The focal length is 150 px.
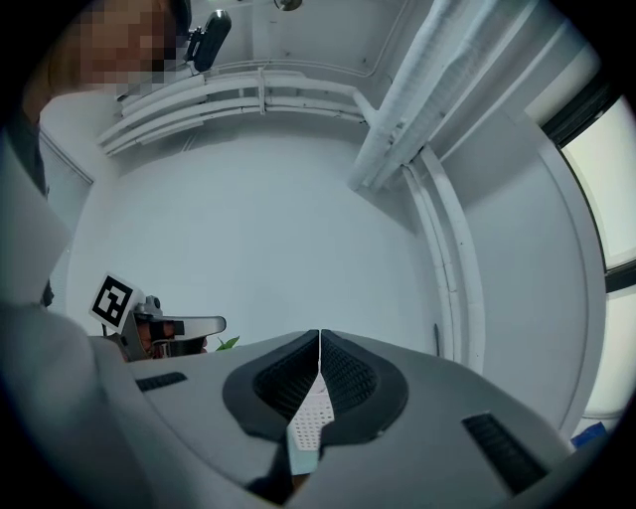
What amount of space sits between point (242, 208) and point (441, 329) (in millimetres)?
1773

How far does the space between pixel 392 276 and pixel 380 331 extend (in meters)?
0.39

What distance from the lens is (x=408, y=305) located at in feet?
3.26

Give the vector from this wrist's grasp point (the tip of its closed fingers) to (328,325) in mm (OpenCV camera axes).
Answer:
(58, 381, 766)

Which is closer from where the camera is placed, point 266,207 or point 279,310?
point 279,310

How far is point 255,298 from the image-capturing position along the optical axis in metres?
0.84

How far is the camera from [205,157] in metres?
1.05

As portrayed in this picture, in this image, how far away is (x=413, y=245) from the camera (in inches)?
44.95

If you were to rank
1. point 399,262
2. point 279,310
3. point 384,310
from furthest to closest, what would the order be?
point 399,262, point 384,310, point 279,310

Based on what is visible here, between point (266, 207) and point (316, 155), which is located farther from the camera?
point (316, 155)

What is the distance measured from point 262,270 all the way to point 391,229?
100.3 centimetres

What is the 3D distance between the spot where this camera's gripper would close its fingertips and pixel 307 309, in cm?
82.4

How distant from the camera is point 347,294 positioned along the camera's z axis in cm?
94.2

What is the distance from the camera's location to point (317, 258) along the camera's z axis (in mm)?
971

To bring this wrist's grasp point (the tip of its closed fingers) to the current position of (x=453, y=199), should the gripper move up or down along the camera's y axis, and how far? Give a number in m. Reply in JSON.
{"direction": "up", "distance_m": 0.357}

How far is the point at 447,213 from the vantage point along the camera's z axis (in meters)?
0.68

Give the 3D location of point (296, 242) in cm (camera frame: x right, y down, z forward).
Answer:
(-15.4, -8.3, 97.9)

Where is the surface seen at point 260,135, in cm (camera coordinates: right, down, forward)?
(-58.5, -117.7, 120.3)

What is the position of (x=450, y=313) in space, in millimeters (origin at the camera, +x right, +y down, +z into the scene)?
(751, 339, 673)

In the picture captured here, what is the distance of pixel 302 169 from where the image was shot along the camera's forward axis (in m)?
1.15

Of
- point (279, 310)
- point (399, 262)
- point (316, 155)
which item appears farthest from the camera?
point (316, 155)

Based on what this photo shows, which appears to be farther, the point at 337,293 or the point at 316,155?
the point at 316,155

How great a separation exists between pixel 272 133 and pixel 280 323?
168.7cm

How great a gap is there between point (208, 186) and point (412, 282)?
1.78 metres

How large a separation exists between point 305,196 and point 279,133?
847 millimetres

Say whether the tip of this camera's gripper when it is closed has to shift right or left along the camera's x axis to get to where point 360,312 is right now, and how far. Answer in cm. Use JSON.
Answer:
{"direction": "right", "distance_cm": 26.7}

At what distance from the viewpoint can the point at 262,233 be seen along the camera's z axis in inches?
37.60
